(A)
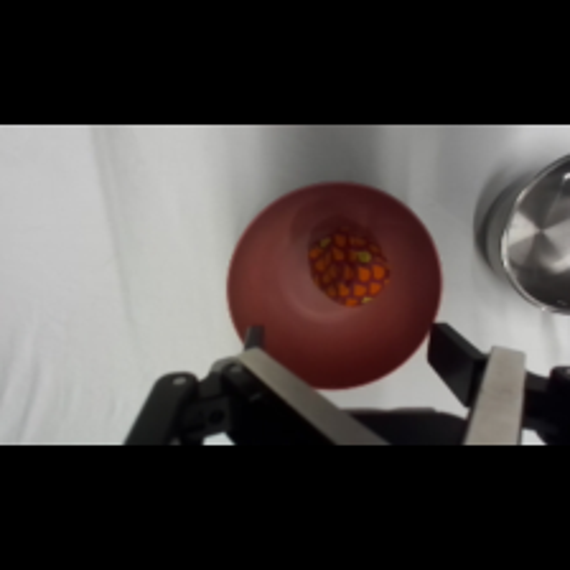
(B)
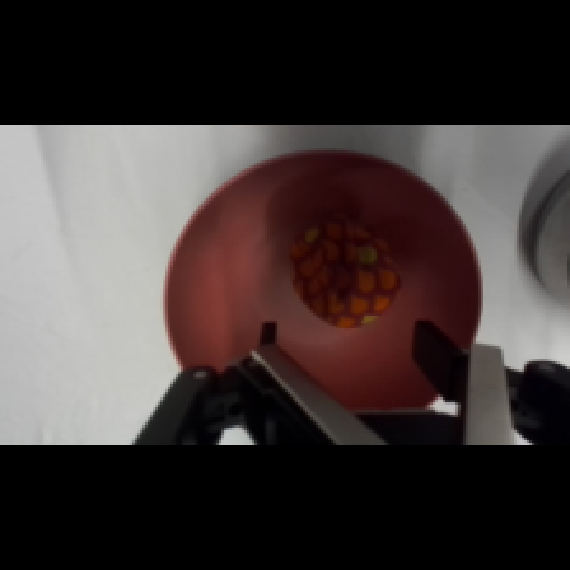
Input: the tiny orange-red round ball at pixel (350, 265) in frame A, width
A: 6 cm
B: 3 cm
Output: A
